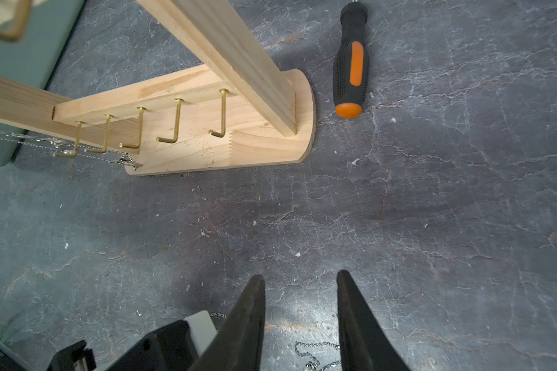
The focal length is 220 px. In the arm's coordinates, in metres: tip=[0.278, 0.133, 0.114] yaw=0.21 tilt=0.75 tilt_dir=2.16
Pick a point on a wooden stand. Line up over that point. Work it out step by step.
Wooden stand: at (270, 105)
Where the gripper would land: (339, 257)
Gap right in the picture ≈ -0.035 m
Gap up in the picture ≈ 0.105 m
Picture right, in the arm's axes = (cos(yaw), sin(yaw)) = (cos(0.21), sin(0.21)) = (0.978, 0.208)
Picture up, in the arm's axes = (-sin(yaw), cos(yaw)) = (-0.208, 0.978)
Move = gap right · picture right + gap up · picture up = -0.035 · (0.978, 0.208) + 0.105 · (-0.208, 0.978) = (-0.056, 0.095) m
Target = tip + move = (0.278, 0.133) + (-0.056, 0.095) = (0.222, 0.228) m
Distance to move = √((-0.056)² + 0.095²) = 0.110 m
Lined up before moving (within 0.02 m)? 0.110 ≥ 0.02, so no
